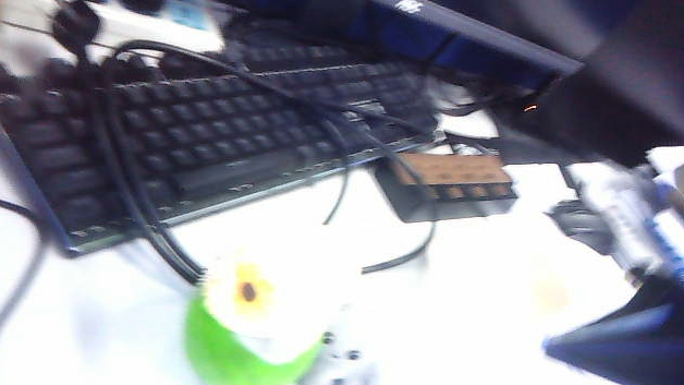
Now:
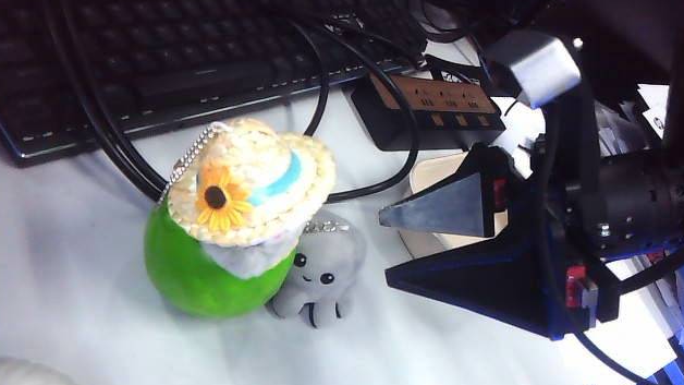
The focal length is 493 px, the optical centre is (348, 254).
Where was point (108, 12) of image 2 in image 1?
[152, 115]
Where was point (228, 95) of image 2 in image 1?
[258, 182]
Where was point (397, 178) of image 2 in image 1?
[418, 250]
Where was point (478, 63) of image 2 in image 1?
[496, 133]
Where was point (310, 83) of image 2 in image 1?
[335, 165]
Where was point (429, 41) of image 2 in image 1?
[447, 117]
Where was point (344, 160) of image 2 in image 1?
[369, 235]
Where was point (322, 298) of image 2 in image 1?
[350, 374]
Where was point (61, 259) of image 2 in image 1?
[105, 343]
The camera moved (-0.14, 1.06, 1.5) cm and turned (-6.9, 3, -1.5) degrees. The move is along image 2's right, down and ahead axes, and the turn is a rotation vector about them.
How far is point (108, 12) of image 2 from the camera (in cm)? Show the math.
Match in image 1: (152, 115)
Lens distortion: small
Without the rotation = (152, 115) rotated by (6.9, -3, 1.5) degrees = (117, 38)
Disparity in y = 38 - 12 = 26 px
Pixels from centre = 38 - 254 = -216 px
Depth = (focal length * move down - pixels from centre * move ahead) / disparity = (493 * 1.06 - (-216) * 1.5) / 26 = (522.58 - (-324)) / 26 = 846.58 / 26 = 32.6 cm
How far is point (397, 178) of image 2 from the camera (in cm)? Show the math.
Match in image 1: (418, 250)
Lens distortion: small
Without the rotation = (418, 250) rotated by (6.9, -3, 1.5) degrees = (393, 192)
Disparity in y = 192 - 178 = 14 px
Pixels from centre = 192 - 254 = -62 px
Depth = (focal length * move down - pixels from centre * move ahead) / disparity = (493 * 1.06 - (-62) * 1.5) / 14 = (522.58 - (-93)) / 14 = 615.58 / 14 = 44.0 cm
